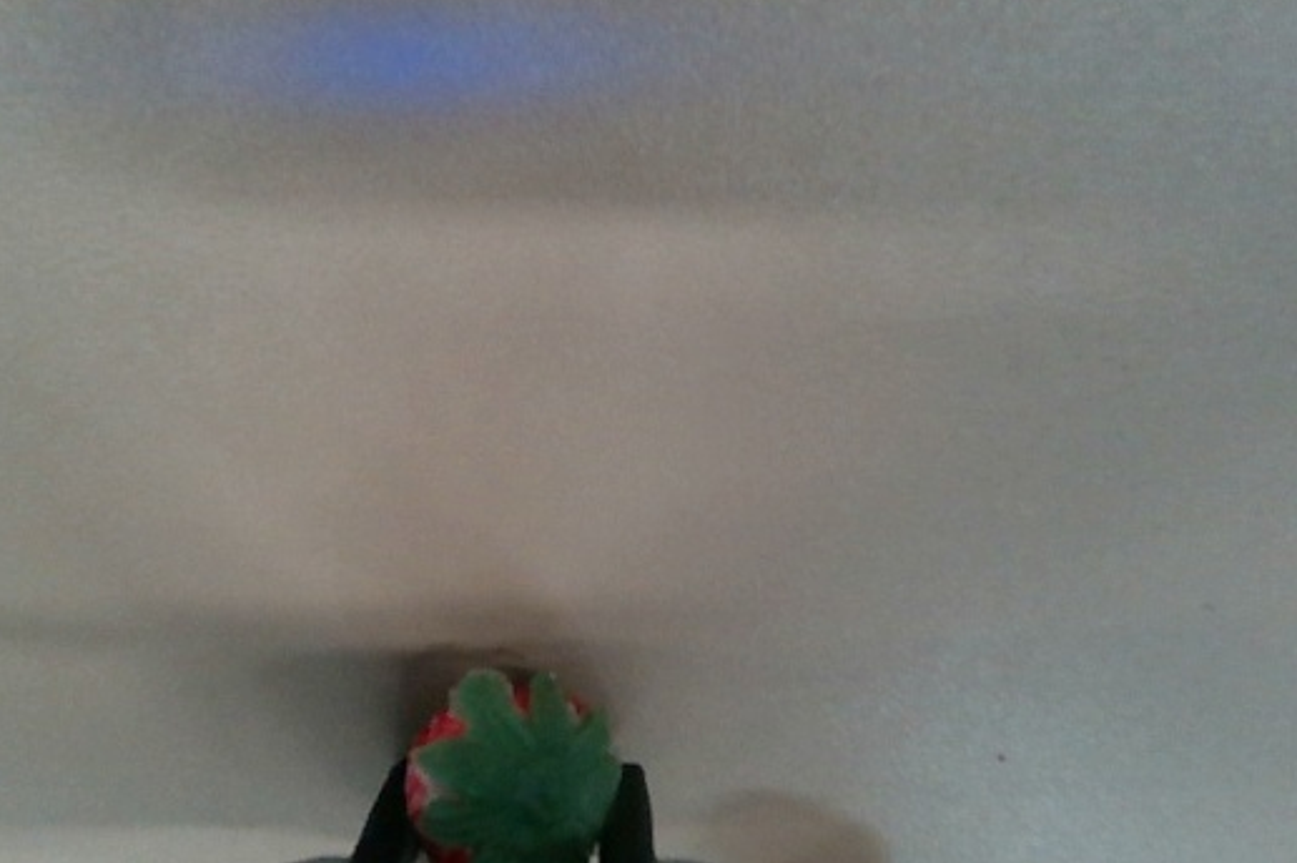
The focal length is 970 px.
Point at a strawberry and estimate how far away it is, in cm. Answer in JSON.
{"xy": [515, 766], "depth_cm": 13.2}
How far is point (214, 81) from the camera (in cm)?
10.1
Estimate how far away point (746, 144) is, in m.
0.108
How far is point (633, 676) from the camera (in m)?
0.150
